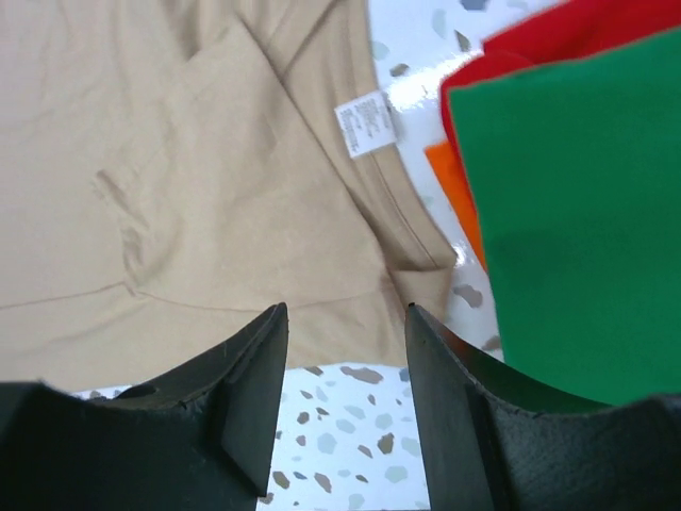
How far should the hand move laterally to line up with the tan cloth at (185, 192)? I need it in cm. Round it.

About 12cm left, I think.

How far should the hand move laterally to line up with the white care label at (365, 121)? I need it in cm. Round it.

About 1cm right, I think.

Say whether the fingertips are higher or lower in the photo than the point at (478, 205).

In the photo, the fingertips appear lower than the point at (478, 205).

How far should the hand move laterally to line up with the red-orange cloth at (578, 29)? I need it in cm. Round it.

About 10cm right, I think.

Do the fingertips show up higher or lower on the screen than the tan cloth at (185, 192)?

The fingertips are lower in the image.

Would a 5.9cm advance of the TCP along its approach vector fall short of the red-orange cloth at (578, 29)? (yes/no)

yes

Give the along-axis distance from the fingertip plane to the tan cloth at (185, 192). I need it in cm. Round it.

About 15cm.

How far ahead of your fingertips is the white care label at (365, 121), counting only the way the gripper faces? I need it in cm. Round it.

14cm forward.

